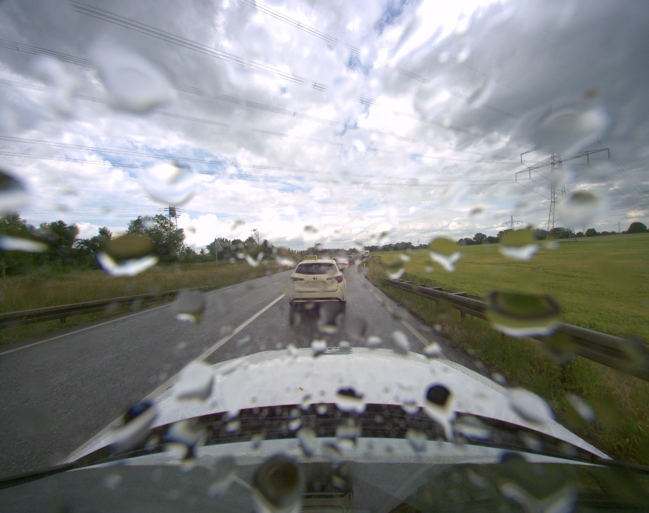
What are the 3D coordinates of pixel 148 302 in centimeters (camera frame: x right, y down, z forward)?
(-607, 158, 857)

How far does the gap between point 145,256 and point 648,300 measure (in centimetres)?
7318

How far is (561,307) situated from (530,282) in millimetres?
7607

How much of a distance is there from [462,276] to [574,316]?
12.4 metres

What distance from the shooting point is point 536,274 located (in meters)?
17.5

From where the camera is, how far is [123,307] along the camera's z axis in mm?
7760

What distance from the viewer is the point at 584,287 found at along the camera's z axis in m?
11.9

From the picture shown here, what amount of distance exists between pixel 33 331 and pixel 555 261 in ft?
134

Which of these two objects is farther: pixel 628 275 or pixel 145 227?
pixel 145 227

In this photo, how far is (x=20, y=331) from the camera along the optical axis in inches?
230

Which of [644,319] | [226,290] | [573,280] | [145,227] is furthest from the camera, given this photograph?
[145,227]

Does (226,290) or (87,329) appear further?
(226,290)

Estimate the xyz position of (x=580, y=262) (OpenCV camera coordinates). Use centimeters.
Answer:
(2713, 63, 2523)

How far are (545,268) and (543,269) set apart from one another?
1154mm

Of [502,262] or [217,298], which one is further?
[502,262]

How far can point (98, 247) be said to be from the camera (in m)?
50.9

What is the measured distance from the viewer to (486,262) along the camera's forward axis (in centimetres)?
3351

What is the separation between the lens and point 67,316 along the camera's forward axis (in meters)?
6.19

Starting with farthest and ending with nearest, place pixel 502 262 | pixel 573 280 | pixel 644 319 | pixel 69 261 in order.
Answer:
1. pixel 69 261
2. pixel 502 262
3. pixel 573 280
4. pixel 644 319

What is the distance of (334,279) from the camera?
263 inches

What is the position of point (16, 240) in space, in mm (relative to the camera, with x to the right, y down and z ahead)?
(-16128, -848, 13117)

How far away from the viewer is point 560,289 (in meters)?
12.2

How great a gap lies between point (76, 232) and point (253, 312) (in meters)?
55.4
